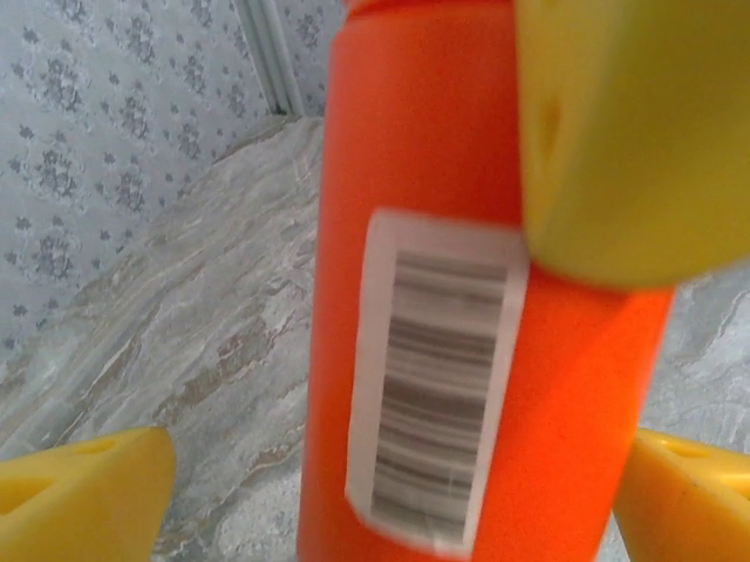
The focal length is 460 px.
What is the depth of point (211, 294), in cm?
45.4
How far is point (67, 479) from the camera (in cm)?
6.5
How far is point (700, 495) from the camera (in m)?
0.06
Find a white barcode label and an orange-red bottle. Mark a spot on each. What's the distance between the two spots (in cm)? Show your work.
White barcode label: at (443, 281), depth ≈ 4.9 cm
Orange-red bottle: at (423, 114), depth ≈ 4.6 cm
Offset in the image plane ≈ 1.7 cm
Depth offset = 4.9 − 4.6 = 0.3 cm
Straight-line distance = √(offset in the image plane² + depth offset²) = √(1.7² + 0.3²) = 1.7 cm
